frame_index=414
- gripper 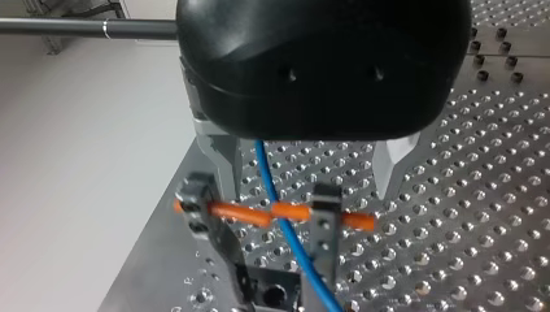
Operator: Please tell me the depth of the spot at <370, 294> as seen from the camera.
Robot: around 23.7 cm
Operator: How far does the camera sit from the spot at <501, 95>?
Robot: around 36.2 cm
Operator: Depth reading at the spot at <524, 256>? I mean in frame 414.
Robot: around 24.4 cm
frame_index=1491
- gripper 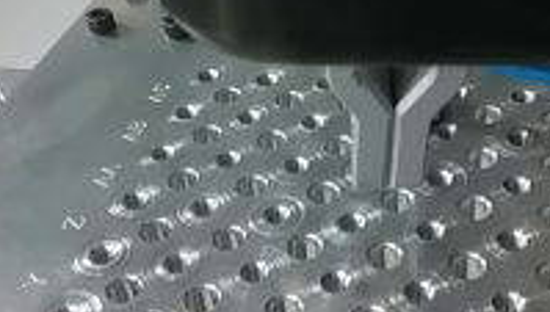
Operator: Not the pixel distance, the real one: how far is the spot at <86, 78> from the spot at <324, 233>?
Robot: around 11.1 cm
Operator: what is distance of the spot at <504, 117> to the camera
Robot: around 24.1 cm
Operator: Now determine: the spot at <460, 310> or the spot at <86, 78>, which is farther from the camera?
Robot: the spot at <86, 78>
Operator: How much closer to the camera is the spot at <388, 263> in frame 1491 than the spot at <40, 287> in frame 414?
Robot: 87.9 cm
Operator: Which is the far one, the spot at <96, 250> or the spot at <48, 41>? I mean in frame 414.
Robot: the spot at <48, 41>
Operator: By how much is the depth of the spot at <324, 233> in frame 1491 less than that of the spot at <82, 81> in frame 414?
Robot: 161.1 cm
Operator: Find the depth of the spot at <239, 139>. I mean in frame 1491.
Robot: around 24.7 cm
